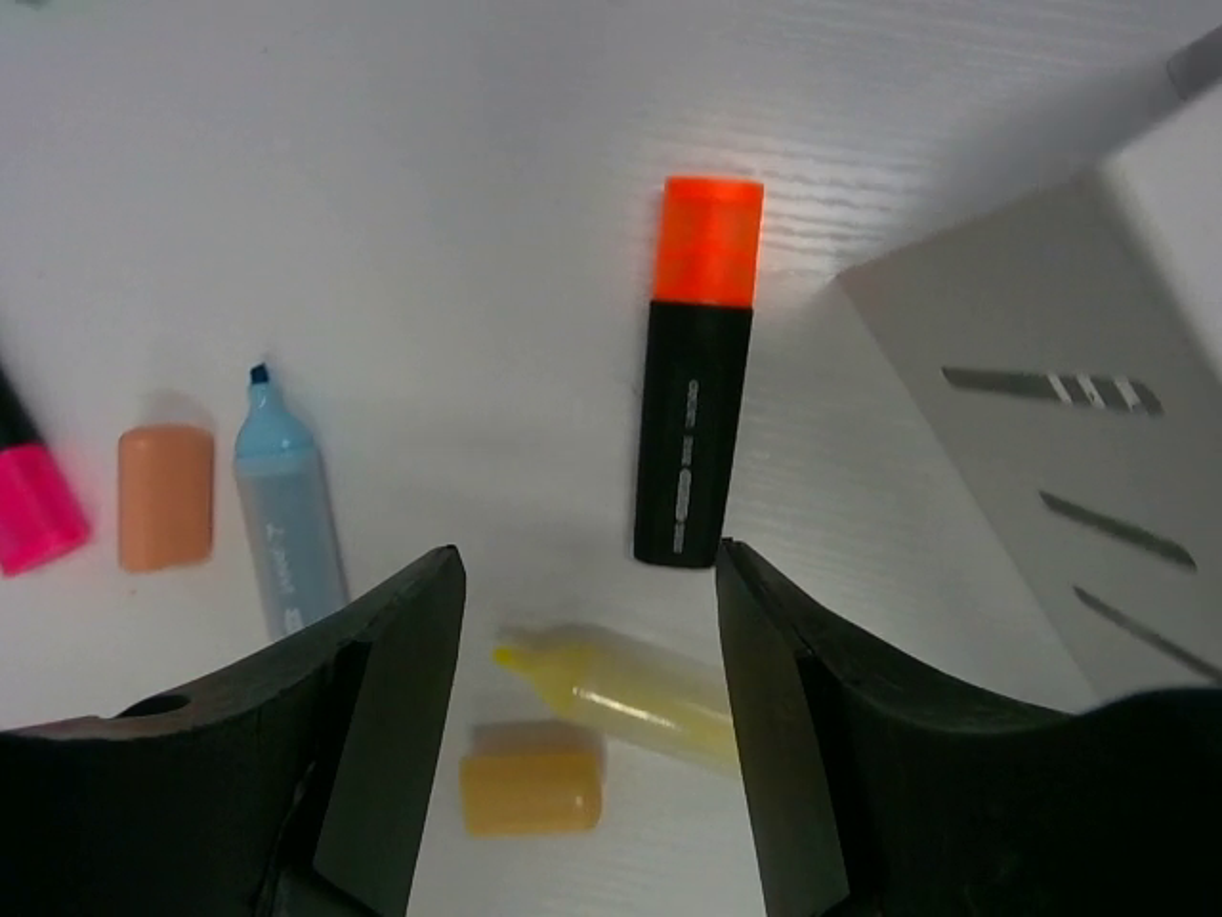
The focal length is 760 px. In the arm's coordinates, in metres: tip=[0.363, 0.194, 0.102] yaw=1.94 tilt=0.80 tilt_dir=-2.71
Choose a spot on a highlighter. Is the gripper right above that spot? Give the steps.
Highlighter: pixel (701, 304)
Where the gripper would land: (612, 513)
Error right in the image ≈ 0.025 m
Error up in the image ≈ 0.057 m
Image right, in the arm's axes = (cos(yaw), sin(yaw)) = (cos(1.94), sin(1.94)) = (-0.361, 0.933)
Image up, in the arm's axes = (-sin(yaw), cos(yaw)) = (-0.933, -0.361)
Move = error right · image right + error up · image up = 0.025 · (-0.361, 0.933) + 0.057 · (-0.933, -0.361) = (-0.062, 0.003) m
Target = tip + move = (0.363, 0.194) + (-0.062, 0.003) = (0.301, 0.197) m
Length of the move = √((-0.062)² + 0.003²) = 0.062 m
Lined up (within 0.02 m)? 0.062 ≥ 0.02, so no
